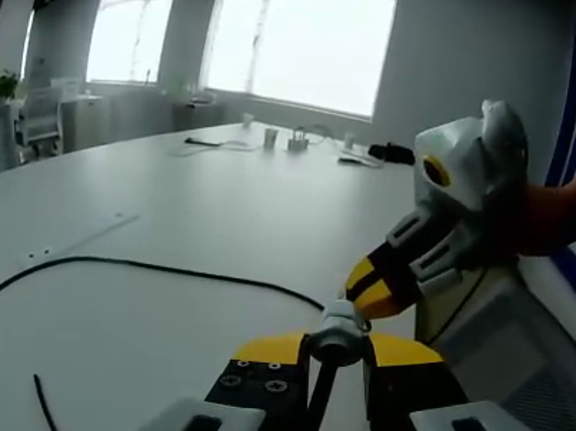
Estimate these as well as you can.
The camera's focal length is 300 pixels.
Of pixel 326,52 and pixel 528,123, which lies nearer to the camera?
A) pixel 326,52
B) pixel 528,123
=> B
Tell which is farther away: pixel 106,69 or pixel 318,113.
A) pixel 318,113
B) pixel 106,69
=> B
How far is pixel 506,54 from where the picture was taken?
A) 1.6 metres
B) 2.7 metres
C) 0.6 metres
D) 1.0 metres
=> A
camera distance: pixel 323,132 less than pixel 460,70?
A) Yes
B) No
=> B
